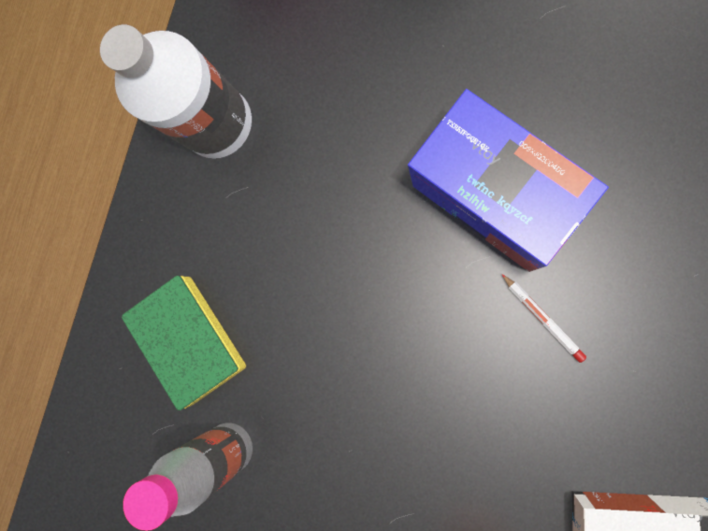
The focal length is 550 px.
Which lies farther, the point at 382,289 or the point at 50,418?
the point at 50,418

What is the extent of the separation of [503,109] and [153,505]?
1.293 feet

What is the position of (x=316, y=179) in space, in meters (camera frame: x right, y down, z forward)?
(-0.033, -0.075, 0.487)

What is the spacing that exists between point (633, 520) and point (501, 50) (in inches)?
14.92

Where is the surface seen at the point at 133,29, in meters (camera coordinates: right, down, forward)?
(-0.141, -0.151, 0.356)

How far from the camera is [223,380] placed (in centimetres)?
46.4

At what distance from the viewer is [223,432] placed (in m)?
0.455

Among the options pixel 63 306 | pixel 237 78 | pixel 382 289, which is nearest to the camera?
pixel 382 289

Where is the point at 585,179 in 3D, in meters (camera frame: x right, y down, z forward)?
(0.158, -0.058, 0.375)

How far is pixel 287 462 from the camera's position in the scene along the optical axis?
1.558 feet

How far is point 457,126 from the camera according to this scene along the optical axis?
15.41 inches

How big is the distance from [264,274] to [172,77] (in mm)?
180

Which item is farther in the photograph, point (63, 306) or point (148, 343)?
point (63, 306)

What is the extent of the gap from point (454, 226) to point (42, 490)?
43.9 cm

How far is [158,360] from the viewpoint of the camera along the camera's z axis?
0.473 meters

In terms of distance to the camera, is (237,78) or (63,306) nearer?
(237,78)

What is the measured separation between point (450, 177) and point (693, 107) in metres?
0.221

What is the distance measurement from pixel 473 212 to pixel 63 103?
1.388 m

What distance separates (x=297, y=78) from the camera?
49.5cm

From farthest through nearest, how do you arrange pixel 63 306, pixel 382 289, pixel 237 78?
1. pixel 63 306
2. pixel 237 78
3. pixel 382 289

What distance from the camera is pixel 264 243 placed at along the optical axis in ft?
1.609

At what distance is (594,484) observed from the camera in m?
0.436

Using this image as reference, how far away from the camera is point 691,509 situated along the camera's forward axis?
1.304 ft
